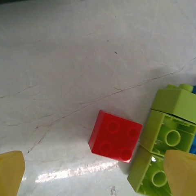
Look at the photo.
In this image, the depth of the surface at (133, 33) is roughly 13.7 cm.
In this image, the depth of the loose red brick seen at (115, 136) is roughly 11.9 cm.
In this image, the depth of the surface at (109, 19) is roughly 13.3 cm.
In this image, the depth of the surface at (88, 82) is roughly 13.3 cm.
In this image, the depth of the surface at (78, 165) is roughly 13.5 cm.
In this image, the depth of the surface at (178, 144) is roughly 13.0 cm.
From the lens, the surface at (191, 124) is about 12.2 cm away.
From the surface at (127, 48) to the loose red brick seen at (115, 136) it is 7.4 cm.
